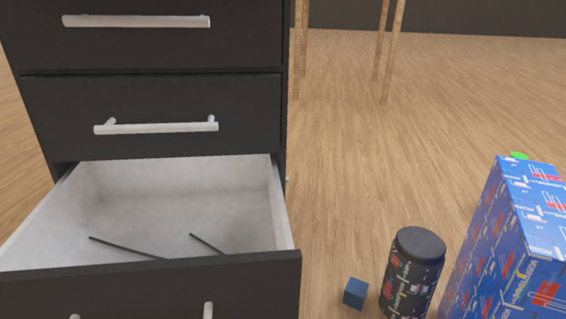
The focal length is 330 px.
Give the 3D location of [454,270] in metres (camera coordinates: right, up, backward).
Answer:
(0.255, -0.165, -0.486)

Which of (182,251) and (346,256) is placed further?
(346,256)

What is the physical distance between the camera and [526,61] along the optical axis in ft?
7.419

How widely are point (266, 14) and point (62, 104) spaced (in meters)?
0.274

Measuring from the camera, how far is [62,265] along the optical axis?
1.435 feet

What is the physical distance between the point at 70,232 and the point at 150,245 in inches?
4.43

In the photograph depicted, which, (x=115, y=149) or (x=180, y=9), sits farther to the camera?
(x=115, y=149)

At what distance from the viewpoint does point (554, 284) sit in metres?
0.261

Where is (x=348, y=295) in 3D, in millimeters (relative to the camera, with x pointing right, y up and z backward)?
(106, -221, -533)

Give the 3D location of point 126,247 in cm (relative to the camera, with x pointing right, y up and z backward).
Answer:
(-22.4, -12.5, -46.8)

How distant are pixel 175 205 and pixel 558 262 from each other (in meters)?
0.499

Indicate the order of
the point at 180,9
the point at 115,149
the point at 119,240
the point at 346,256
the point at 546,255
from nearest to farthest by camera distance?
the point at 546,255, the point at 180,9, the point at 115,149, the point at 119,240, the point at 346,256

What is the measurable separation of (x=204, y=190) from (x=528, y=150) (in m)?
1.051

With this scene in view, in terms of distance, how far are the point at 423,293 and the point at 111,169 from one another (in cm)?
52.4

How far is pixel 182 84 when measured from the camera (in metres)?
0.411

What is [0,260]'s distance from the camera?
332mm

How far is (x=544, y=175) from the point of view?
36.0cm

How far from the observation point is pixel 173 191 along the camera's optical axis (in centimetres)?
58.3

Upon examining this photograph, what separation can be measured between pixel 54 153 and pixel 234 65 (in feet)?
0.878

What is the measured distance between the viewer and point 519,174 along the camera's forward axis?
362mm

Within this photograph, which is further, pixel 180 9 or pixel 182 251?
pixel 182 251

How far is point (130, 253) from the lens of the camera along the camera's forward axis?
459mm

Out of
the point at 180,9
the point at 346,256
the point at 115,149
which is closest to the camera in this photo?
the point at 180,9
